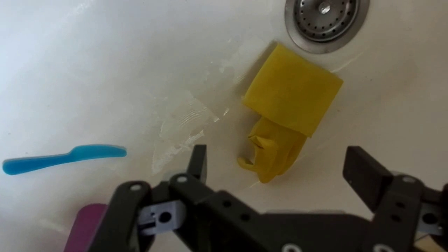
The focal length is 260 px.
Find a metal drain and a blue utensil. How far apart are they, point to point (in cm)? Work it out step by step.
Metal drain: pixel (324, 22), depth ≈ 34.4 cm
Blue utensil: pixel (16, 165), depth ≈ 37.5 cm
Difference in the image plane ≈ 48.0 cm
Depth difference = 37.5 - 34.4 = 3.1 cm
Total distance = √(difference in the image plane² + depth difference²) = √(48.0² + 3.1²) = 48.1 cm
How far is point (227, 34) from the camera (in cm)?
33.0
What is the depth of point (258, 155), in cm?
37.8
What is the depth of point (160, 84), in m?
0.35
